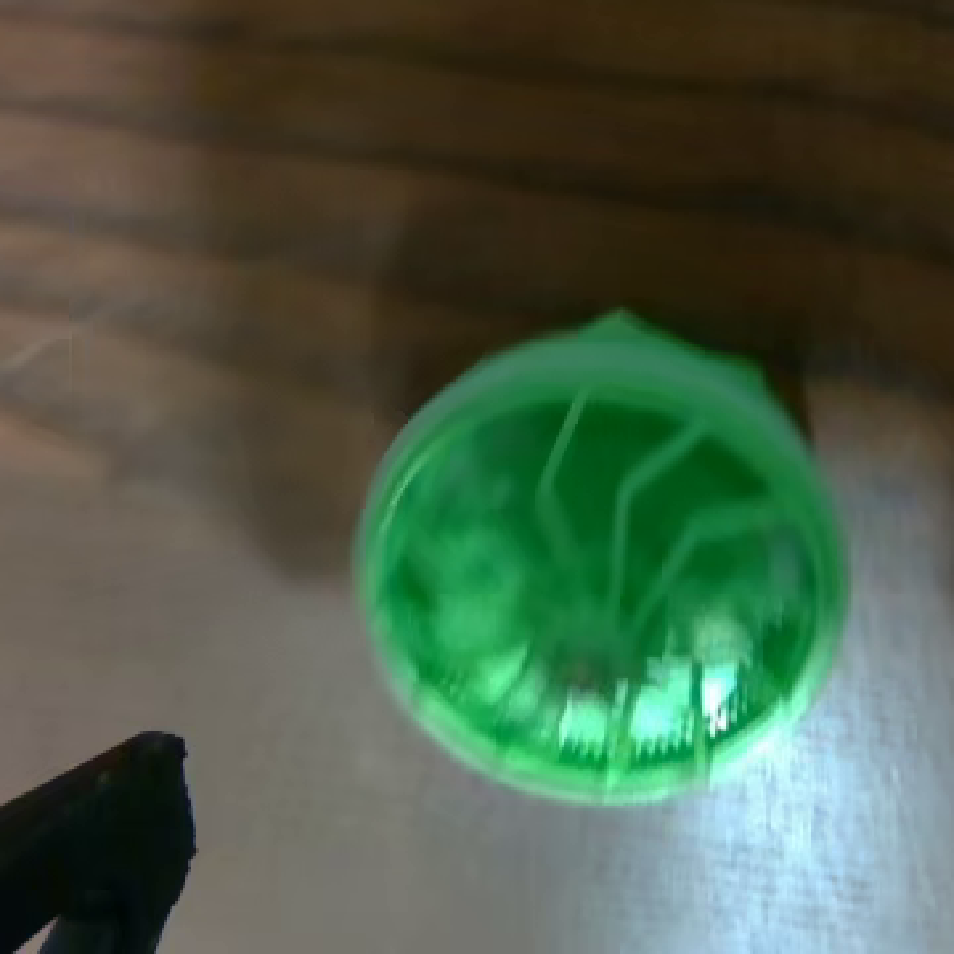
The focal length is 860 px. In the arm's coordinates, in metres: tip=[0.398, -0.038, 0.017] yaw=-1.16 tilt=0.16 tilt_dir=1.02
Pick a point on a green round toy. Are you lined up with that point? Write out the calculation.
Green round toy: pixel (605, 568)
Where the gripper would land: (576, 777)
Gap right in the picture ≈ 0.003 m
Gap up in the picture ≈ 0.028 m
Picture right, in the arm's axes = (cos(yaw), sin(yaw)) = (cos(-1.16), sin(-1.16)) = (0.399, -0.917)
Picture up, in the arm's axes = (-sin(yaw), cos(yaw)) = (0.917, 0.399)
Move = gap right × picture right + gap up × picture up = 0.003 × (0.399, -0.917) + 0.028 × (0.917, 0.399) = (0.027, 0.008) m
Goal = tip + move = (0.398, -0.038) + (0.027, 0.008) = (0.425, -0.030) m
Distance to move = √(0.027² + 0.008²) = 0.028 m
Lined up (within 0.02 m)? 0.028 ≥ 0.02, so no
